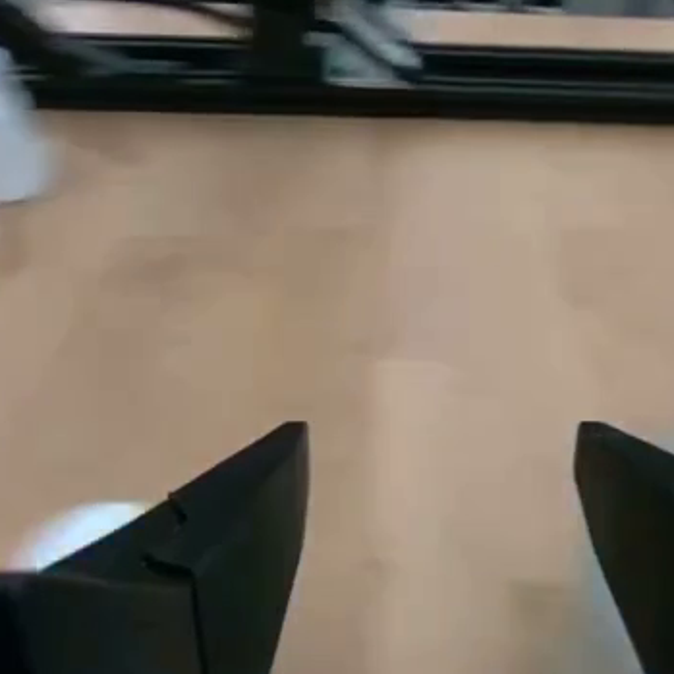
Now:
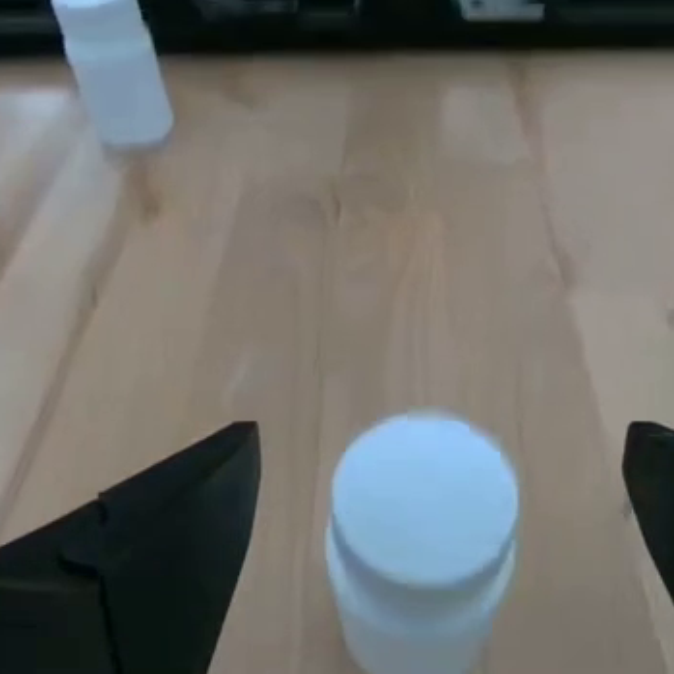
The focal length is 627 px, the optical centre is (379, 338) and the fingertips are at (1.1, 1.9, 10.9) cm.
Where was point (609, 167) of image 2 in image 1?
[442, 238]
